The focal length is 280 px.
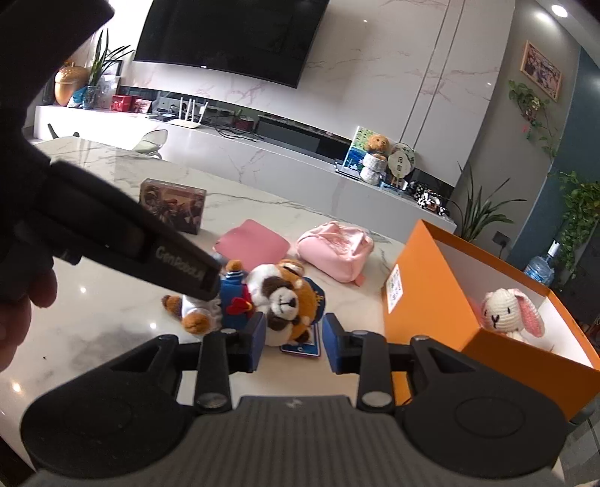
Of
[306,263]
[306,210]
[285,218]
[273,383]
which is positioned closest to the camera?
[273,383]

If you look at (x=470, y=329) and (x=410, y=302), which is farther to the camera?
(x=410, y=302)

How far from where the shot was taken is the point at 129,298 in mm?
231

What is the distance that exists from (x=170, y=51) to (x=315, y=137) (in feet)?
3.849

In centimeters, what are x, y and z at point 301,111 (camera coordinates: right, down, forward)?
(3.8, -88.8, 161.7)

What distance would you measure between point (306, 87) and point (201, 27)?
815 mm

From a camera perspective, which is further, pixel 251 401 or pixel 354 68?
pixel 354 68

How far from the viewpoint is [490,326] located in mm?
280

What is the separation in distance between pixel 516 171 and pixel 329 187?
1481mm

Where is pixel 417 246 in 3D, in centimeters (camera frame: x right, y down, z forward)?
(14.4, -0.7, 31.0)

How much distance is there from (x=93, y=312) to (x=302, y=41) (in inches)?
66.80

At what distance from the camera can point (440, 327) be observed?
0.649 ft

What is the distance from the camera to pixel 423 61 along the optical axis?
133.5 cm

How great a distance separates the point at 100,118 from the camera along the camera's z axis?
1452 millimetres

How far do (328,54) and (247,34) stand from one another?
517 millimetres

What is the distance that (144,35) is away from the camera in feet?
4.268

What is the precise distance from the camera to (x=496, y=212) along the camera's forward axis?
5.700ft

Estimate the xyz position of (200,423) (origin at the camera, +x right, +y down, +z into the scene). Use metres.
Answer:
(-0.018, 0.033, 0.045)

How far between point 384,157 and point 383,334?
4.781 feet

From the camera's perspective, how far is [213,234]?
0.376 metres

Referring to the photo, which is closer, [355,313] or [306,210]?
[355,313]

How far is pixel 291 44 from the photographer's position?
51.51 inches

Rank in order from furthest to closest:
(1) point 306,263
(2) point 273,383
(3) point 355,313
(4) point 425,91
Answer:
1. (4) point 425,91
2. (1) point 306,263
3. (3) point 355,313
4. (2) point 273,383
